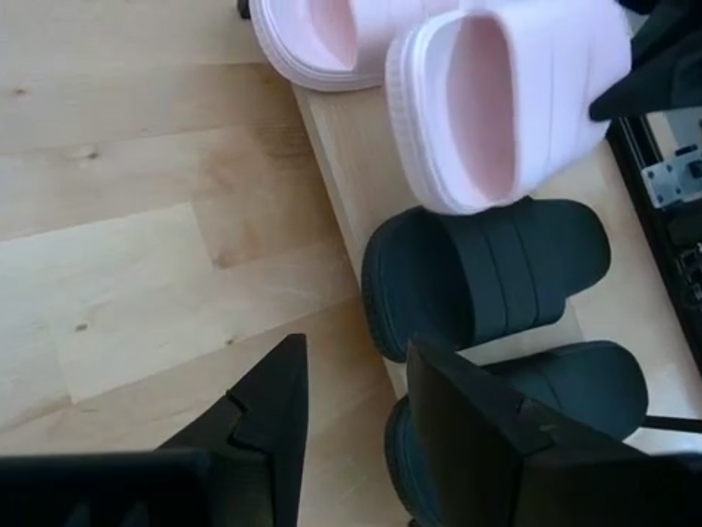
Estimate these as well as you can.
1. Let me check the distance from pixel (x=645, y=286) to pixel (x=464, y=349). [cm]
Just about 39.1 cm.
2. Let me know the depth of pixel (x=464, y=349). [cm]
29.4 cm from the camera.
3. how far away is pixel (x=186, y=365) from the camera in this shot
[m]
Close to 0.270 m.
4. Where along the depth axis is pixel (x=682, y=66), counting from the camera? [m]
Looks like 0.222 m.
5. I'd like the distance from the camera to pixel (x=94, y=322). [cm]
Looks like 24.8 cm.
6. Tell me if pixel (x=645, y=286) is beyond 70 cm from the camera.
No
